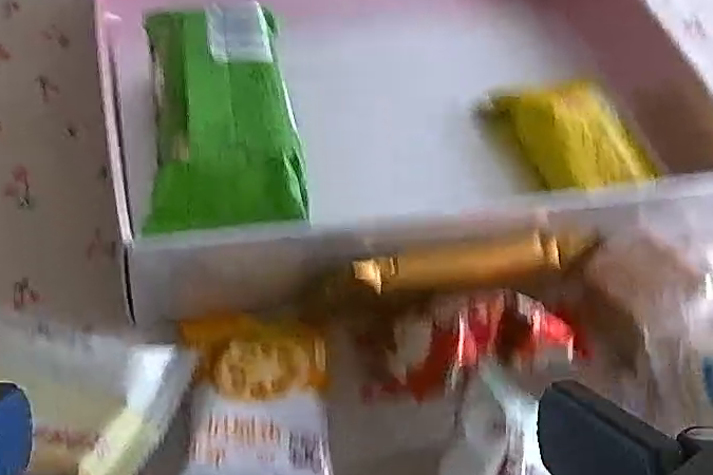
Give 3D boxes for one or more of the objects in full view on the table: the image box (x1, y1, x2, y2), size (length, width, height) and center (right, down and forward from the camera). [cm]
red candy wrapper: [360, 290, 578, 401]; [6.3, 2.9, 3.8]; [3.6, 4.1, 25.1] cm

